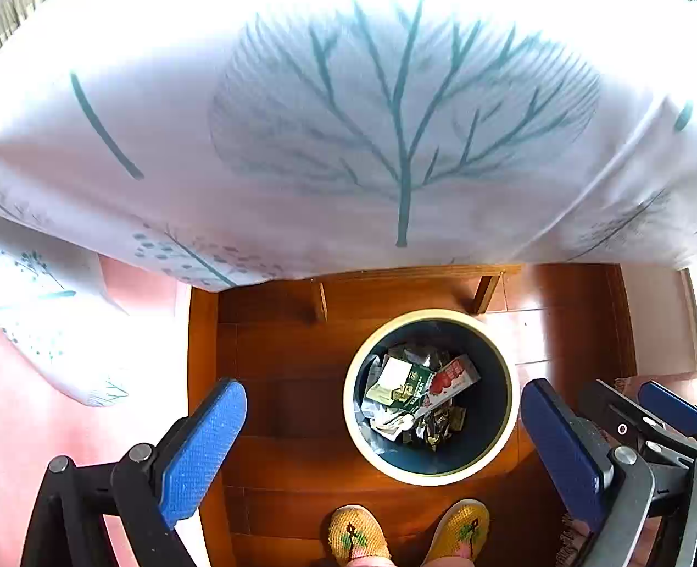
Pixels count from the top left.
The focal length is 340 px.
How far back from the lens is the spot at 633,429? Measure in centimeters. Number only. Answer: 9.2
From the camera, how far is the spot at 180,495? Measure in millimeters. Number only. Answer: 65
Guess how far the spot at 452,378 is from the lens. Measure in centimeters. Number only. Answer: 50.8
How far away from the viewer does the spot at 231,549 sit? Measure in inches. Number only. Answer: 21.5
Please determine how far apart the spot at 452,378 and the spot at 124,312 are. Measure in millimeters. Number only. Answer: 463
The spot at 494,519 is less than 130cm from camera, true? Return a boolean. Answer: True
